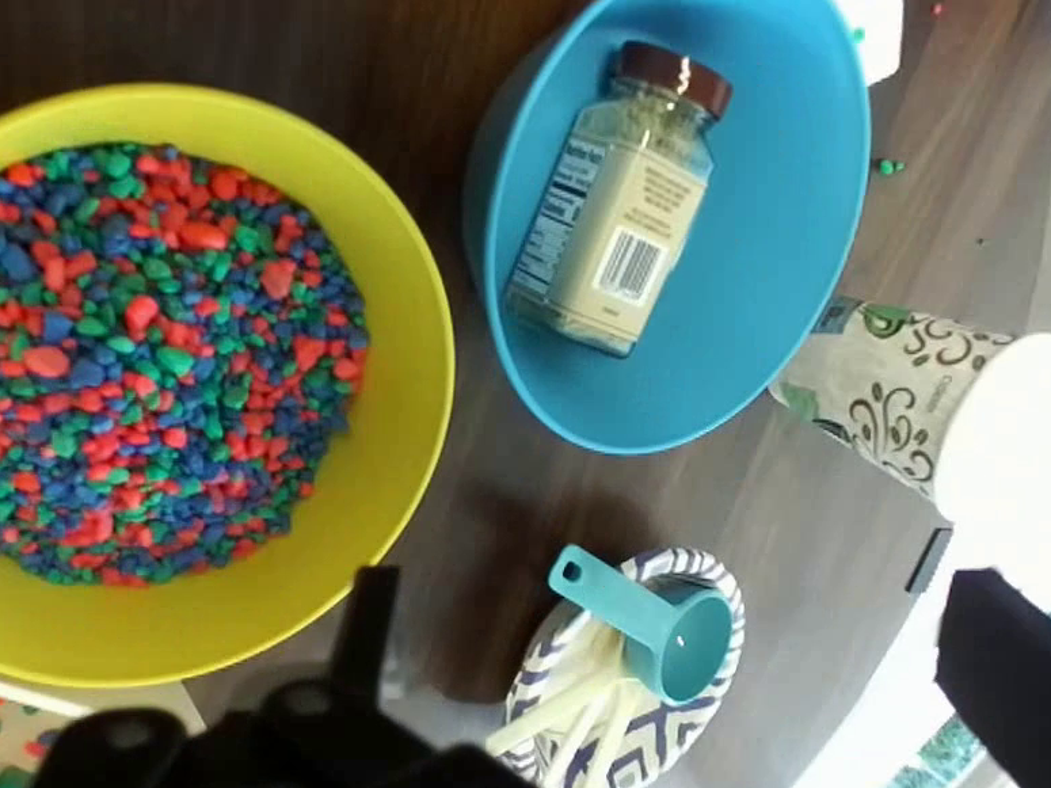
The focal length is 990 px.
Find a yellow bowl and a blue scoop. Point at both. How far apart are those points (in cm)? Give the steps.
Yellow bowl: pixel (68, 635), depth ≈ 30.3 cm
Blue scoop: pixel (676, 619), depth ≈ 47.9 cm
Gap in the image plane ≈ 22.0 cm
Depth gap = 47.9 - 30.3 = 17.6 cm
Straight-line distance = √(gap in the image plane² + depth gap²) = √(22.0² + 17.6²) = 28.2 cm
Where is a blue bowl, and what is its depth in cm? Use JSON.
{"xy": [628, 404], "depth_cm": 39.7}
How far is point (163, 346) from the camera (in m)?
0.283
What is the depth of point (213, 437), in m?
0.301
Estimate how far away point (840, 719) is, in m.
0.727
